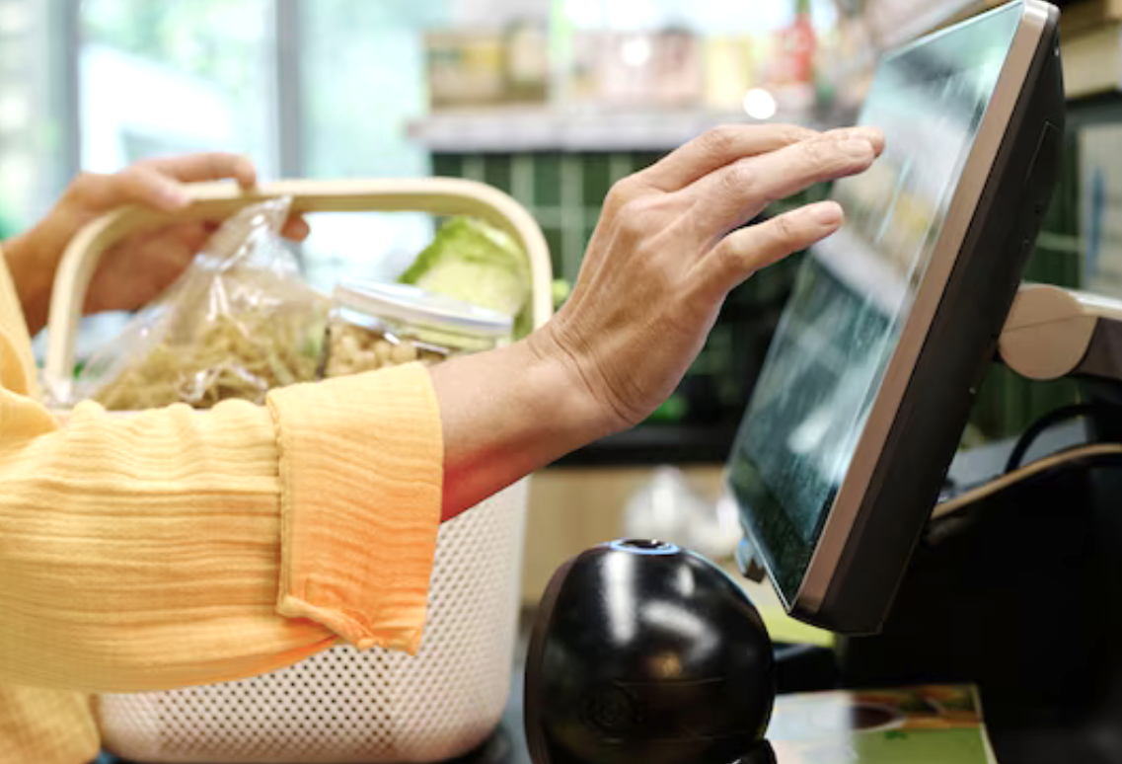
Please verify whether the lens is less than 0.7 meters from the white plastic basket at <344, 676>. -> No
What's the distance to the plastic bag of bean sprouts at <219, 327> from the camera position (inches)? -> 53.2
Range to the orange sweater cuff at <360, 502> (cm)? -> 100.3
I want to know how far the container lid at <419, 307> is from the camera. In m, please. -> 1.213
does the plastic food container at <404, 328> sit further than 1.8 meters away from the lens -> No
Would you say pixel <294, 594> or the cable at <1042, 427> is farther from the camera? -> cable at <1042, 427>
